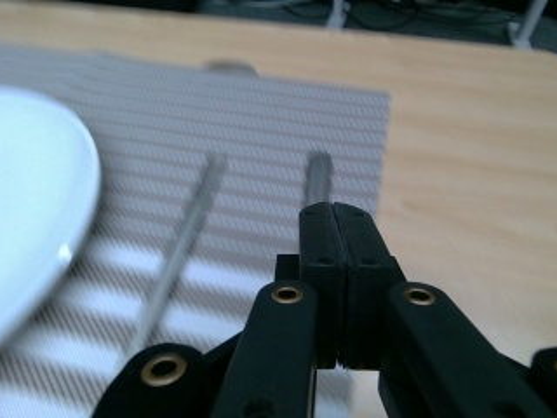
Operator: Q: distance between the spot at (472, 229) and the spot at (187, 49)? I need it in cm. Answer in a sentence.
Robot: The estimated distance from the spot at (187, 49) to the spot at (472, 229) is 24.3cm.
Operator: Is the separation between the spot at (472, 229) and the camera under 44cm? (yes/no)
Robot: yes
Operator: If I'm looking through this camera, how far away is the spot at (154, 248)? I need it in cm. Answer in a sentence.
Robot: The spot at (154, 248) sits 18.5cm from the camera.
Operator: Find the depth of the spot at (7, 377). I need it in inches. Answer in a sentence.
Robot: The distance between the lens and the spot at (7, 377) is 6.0in.
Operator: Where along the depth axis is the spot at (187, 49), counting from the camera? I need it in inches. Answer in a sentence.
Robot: The camera sees the spot at (187, 49) at a depth of 11.7in.
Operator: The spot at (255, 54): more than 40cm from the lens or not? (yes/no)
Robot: no
